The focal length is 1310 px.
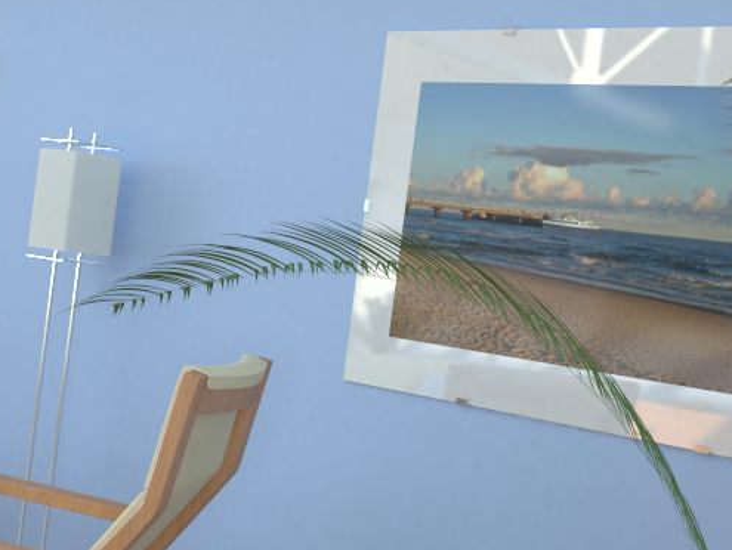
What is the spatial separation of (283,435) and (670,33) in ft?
4.94

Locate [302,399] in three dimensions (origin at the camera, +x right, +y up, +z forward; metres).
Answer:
(-0.17, -0.34, 3.59)

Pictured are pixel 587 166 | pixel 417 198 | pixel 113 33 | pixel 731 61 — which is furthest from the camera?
pixel 113 33

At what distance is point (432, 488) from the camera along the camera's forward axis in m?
3.30

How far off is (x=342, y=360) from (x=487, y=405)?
48 centimetres

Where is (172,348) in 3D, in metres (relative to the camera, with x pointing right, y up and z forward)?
(-0.58, -0.22, 3.93)

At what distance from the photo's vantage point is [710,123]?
9.49ft

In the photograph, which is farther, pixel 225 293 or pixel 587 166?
pixel 225 293

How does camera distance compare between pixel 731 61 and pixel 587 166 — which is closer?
pixel 731 61

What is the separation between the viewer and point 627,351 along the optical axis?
9.78ft

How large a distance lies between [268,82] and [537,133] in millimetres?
937

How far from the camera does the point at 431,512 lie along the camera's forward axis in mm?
3299

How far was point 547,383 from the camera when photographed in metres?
3.11

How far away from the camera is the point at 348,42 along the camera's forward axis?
3586 millimetres

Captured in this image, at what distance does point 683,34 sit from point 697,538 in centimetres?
164

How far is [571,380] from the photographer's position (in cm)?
307

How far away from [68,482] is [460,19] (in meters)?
1.95

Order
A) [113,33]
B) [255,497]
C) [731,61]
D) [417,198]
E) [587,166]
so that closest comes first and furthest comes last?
1. [731,61]
2. [587,166]
3. [417,198]
4. [255,497]
5. [113,33]

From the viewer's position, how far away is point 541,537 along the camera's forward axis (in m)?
3.10

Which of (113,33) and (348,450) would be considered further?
(113,33)

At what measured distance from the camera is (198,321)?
387 cm

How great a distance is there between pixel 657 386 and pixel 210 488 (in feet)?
3.49

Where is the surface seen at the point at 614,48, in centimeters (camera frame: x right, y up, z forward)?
(58, 53, 306)
